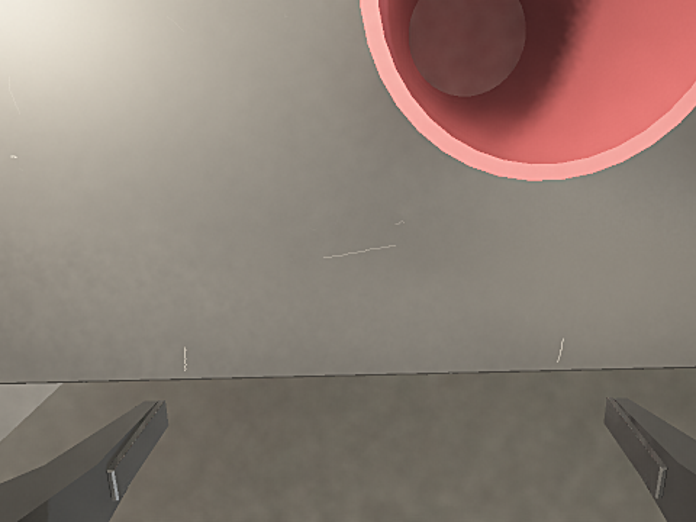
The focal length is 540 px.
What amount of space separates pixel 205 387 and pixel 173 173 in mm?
735

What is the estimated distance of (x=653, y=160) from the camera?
0.194 meters

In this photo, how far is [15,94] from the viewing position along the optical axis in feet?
0.662

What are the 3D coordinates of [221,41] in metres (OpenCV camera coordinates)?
(-0.044, -0.077, 0.191)

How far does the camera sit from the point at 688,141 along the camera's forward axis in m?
0.191

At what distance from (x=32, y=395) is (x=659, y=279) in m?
1.338

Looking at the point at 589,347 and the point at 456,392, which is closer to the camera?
the point at 589,347

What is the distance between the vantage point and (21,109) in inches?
8.00

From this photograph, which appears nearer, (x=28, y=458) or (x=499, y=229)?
(x=499, y=229)

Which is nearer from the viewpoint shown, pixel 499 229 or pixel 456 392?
pixel 499 229

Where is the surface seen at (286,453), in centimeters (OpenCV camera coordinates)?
(-8.1, 25.4, 71.3)

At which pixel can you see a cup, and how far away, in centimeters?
(550, 76), 15.1 centimeters

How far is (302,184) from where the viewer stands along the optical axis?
0.205 metres

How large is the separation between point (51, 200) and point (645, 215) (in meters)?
0.230

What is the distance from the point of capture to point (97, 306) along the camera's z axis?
22.7 centimetres

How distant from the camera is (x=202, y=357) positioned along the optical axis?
231 mm

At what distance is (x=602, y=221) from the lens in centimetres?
20.2

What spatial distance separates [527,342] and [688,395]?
0.729m
